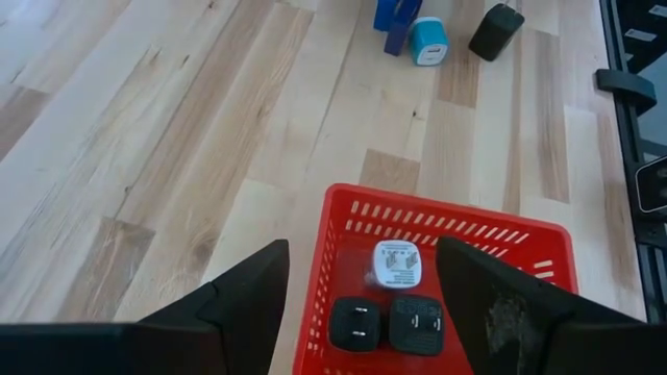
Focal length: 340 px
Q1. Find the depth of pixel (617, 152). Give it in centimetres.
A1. 31.2 cm

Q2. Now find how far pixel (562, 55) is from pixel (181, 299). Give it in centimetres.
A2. 43.9 cm

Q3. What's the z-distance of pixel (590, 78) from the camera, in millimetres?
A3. 351 mm

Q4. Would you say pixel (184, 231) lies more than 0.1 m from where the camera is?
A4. Yep

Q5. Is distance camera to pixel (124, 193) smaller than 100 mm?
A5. Nope

